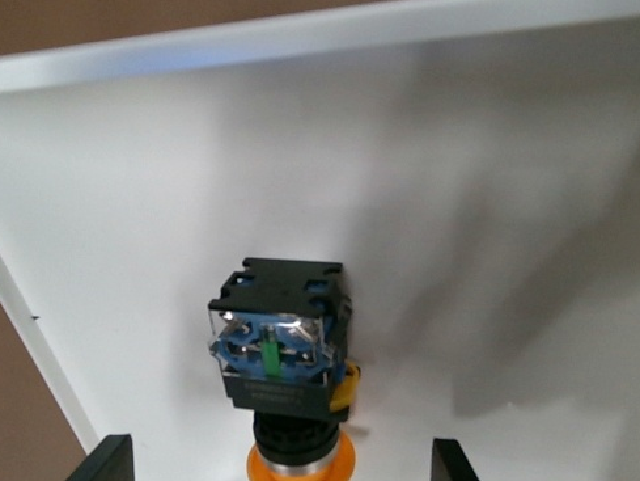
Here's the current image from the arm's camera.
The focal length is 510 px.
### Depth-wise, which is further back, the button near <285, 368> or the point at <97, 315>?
point at <97, 315>

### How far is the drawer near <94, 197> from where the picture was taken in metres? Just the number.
0.181

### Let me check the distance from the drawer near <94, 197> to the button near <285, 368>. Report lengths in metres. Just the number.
0.091

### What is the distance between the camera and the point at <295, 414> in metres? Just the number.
0.174

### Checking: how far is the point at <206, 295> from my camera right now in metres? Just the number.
0.192

